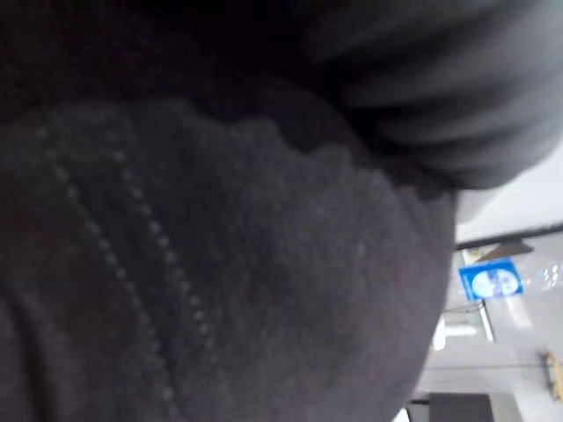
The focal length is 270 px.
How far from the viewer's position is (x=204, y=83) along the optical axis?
6.1cm

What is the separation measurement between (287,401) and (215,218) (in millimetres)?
64

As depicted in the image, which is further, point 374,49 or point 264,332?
point 264,332

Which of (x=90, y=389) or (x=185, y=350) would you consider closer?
(x=90, y=389)

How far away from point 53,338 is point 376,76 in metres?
0.08

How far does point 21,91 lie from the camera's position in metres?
0.05

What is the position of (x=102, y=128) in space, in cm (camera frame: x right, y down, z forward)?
(-3.5, -1.7, 5.0)

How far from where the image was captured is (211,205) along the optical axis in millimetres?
71

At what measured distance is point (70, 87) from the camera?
0.164ft

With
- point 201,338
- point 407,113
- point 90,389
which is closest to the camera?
point 90,389

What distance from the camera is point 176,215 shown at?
0.05 m

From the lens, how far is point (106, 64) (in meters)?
0.06

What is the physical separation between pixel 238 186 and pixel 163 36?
0.04 m

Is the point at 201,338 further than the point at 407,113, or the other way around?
the point at 201,338

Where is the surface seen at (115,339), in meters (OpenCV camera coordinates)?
(-0.054, 0.038, 0.083)

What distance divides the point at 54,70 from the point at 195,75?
2.6 centimetres

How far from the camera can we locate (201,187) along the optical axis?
7.0 centimetres

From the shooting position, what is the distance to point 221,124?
69mm

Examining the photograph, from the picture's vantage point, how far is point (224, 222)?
7.2 centimetres

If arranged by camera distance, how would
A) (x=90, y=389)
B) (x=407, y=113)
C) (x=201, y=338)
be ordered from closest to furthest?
(x=90, y=389), (x=407, y=113), (x=201, y=338)

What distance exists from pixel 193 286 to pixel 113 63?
0.180 feet

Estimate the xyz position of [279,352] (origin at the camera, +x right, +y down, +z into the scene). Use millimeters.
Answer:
(-3, 46, 91)

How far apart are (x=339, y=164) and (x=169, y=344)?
0.274 feet
